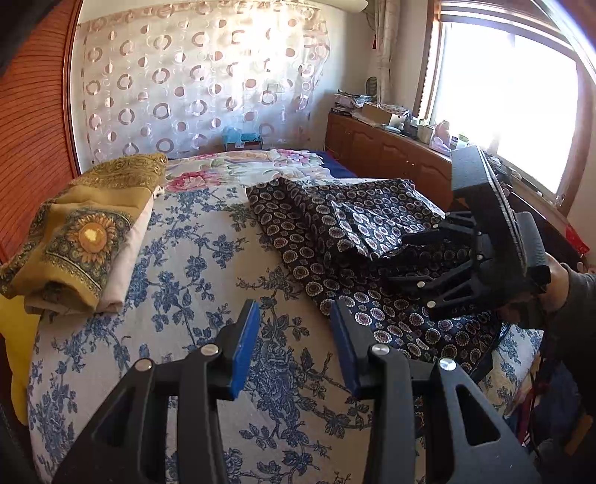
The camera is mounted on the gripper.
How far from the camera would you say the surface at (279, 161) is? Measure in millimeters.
Approximately 1240 millimeters

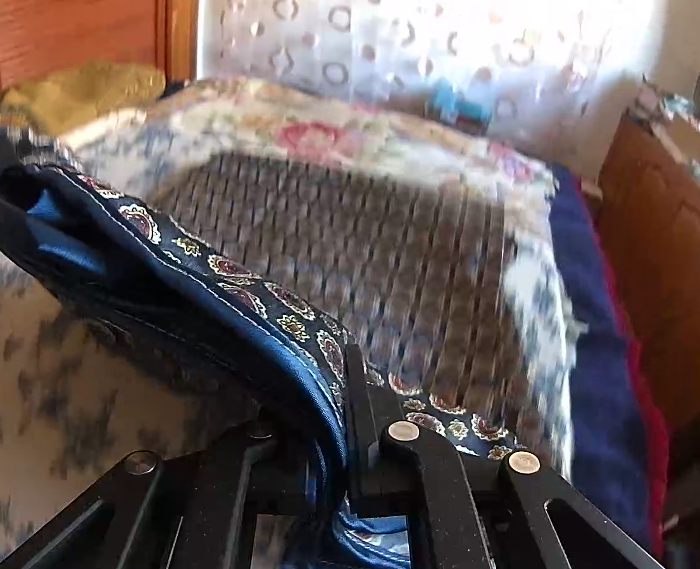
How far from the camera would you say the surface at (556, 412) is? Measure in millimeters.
Approximately 213 millimeters

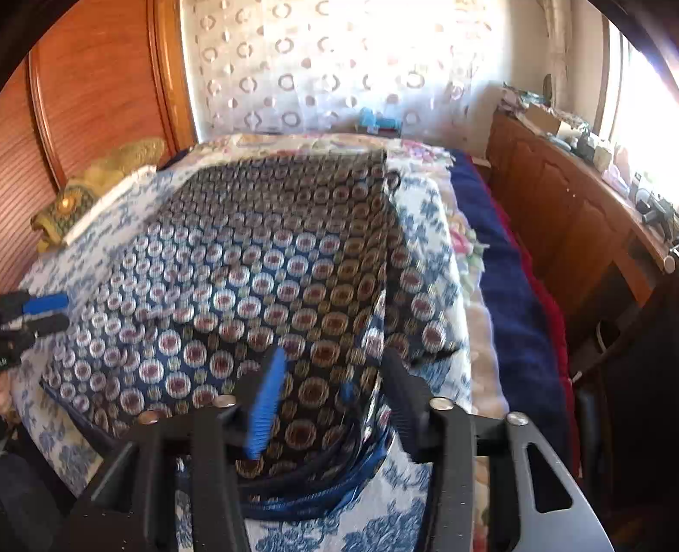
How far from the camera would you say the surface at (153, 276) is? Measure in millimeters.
Approximately 199 millimeters

